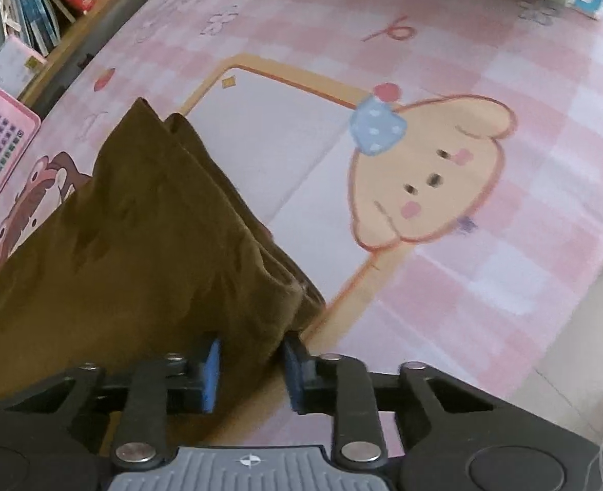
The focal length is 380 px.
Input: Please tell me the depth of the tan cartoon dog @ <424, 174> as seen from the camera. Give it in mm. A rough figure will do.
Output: 176mm
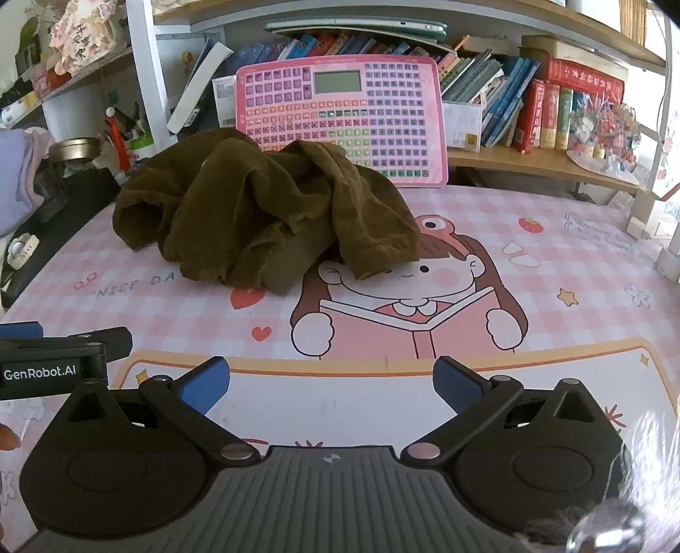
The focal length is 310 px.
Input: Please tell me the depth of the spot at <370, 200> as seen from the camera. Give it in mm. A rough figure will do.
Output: 293mm
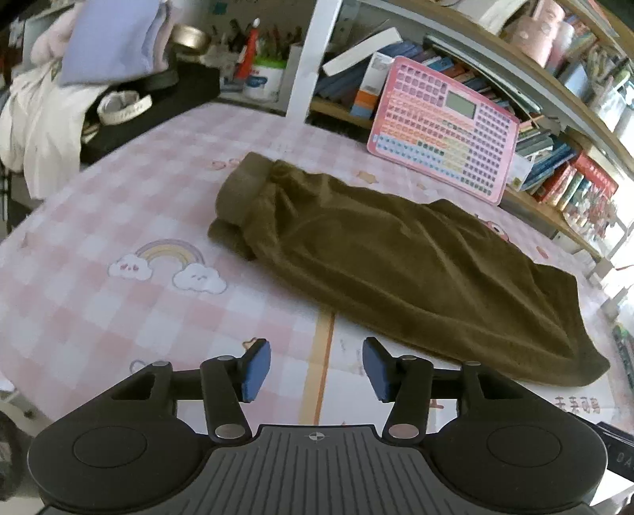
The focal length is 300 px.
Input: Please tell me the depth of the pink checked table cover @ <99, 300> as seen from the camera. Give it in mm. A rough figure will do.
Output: 182mm
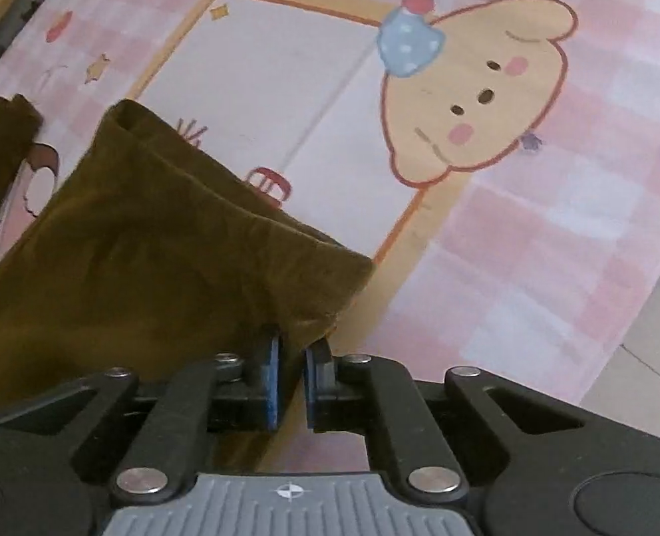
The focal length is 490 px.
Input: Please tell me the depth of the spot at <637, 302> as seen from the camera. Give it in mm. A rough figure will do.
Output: 133mm
